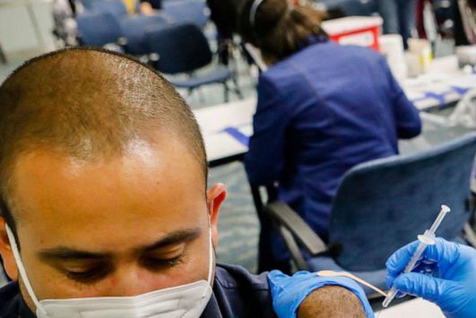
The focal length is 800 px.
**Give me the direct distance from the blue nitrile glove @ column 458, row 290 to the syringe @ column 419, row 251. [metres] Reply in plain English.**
The vector from the blue nitrile glove @ column 458, row 290 to the syringe @ column 419, row 251 has a length of 0.05 metres.

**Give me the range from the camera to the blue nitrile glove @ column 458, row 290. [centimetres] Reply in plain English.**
Relative to the camera, the blue nitrile glove @ column 458, row 290 sits at a depth of 77 centimetres.

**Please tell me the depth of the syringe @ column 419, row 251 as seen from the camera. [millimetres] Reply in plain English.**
The z-distance from the camera to the syringe @ column 419, row 251 is 766 millimetres.

